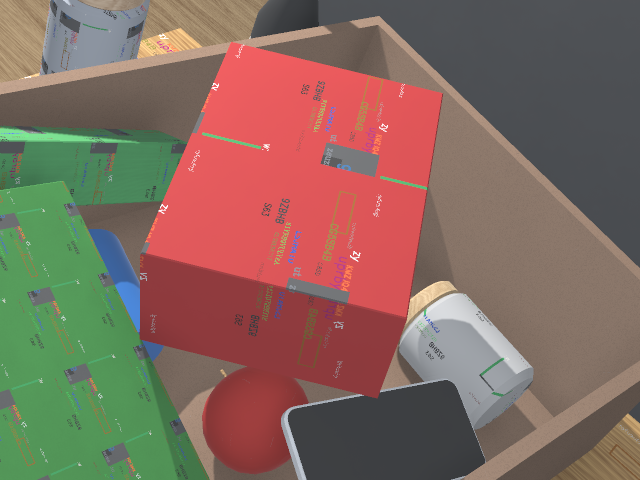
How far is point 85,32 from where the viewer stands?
0.804m

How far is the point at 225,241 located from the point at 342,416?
0.175 metres

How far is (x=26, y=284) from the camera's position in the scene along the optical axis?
57.0 cm

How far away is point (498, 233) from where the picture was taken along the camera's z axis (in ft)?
2.670

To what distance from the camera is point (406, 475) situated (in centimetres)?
65.7

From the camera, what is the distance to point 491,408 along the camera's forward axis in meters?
0.745

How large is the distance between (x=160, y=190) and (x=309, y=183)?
0.590ft

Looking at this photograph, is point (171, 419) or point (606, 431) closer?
point (171, 419)

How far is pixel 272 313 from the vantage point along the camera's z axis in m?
0.557

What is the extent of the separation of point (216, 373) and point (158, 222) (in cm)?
21.8

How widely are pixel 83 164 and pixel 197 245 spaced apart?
15.6cm

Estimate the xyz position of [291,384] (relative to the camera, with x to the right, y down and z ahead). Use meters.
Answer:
(-0.020, 0.103, 0.662)

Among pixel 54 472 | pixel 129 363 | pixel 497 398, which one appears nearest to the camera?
pixel 54 472

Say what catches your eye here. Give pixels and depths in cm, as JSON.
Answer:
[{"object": "jar", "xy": [463, 352], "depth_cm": 74.8}, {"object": "phone", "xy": [385, 435], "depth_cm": 66.5}]

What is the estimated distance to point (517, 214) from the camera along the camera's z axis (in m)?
0.792

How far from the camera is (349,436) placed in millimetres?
650

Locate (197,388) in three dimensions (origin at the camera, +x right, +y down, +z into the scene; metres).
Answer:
(-0.095, 0.115, 0.723)

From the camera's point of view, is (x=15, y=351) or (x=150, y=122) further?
(x=150, y=122)
